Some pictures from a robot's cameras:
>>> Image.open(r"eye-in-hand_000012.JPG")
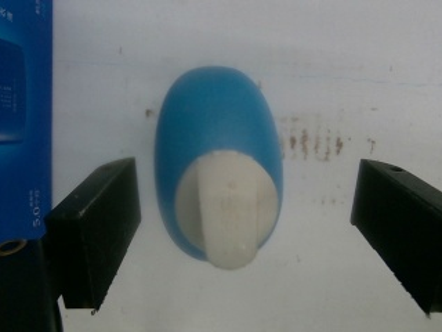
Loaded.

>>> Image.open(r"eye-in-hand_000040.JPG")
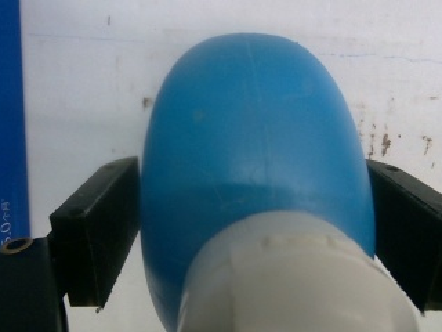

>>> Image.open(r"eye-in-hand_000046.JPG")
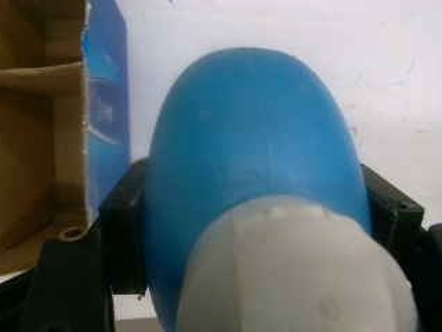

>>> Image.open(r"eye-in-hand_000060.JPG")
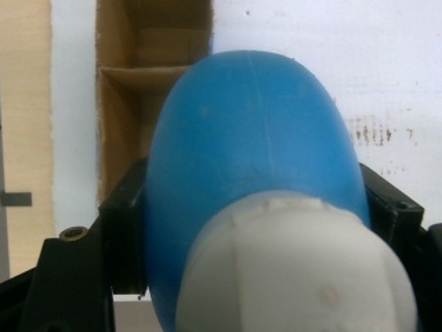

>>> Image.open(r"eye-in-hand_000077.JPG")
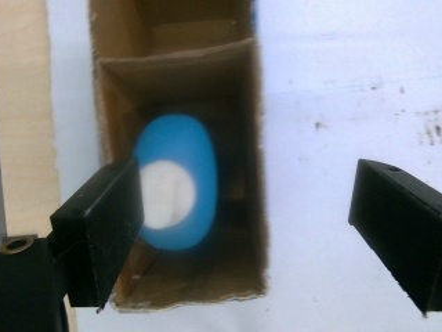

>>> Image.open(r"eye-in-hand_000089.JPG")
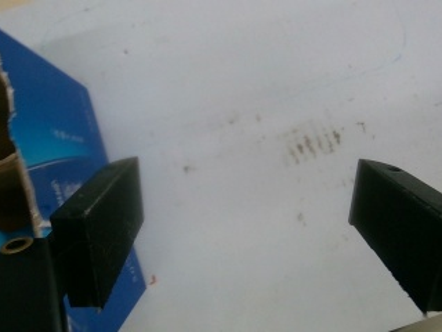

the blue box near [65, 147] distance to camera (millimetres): 249
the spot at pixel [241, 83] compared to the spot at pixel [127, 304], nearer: spot at pixel [127, 304]
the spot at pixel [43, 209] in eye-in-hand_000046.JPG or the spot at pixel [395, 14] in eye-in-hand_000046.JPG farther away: spot at pixel [395, 14] in eye-in-hand_000046.JPG
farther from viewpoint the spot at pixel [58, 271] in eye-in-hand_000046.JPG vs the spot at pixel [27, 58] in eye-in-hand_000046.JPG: spot at pixel [27, 58] in eye-in-hand_000046.JPG
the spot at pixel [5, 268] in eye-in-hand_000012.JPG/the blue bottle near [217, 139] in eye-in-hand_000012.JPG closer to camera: spot at pixel [5, 268] in eye-in-hand_000012.JPG
